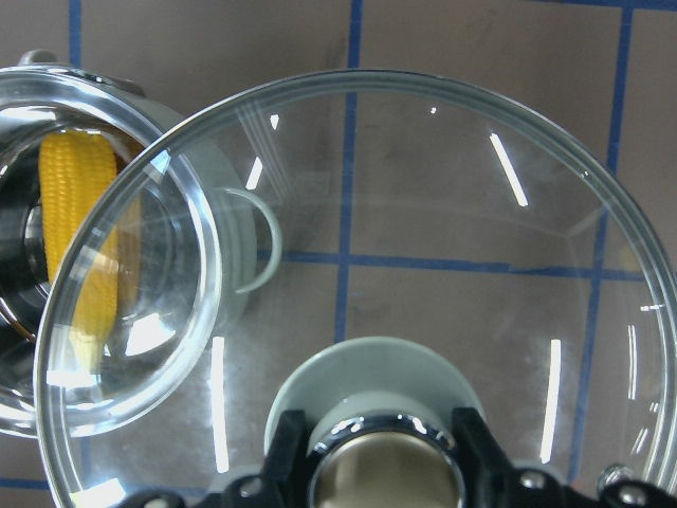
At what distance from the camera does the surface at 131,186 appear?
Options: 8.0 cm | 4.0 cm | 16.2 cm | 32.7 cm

16.2 cm

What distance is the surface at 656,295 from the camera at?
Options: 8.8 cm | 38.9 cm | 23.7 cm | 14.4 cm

14.4 cm

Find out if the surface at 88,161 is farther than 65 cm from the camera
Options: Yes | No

No

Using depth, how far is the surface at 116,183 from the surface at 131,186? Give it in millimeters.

5 mm

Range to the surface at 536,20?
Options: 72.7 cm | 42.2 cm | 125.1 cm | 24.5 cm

42.2 cm

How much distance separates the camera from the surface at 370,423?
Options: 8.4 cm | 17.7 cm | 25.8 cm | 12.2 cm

12.2 cm

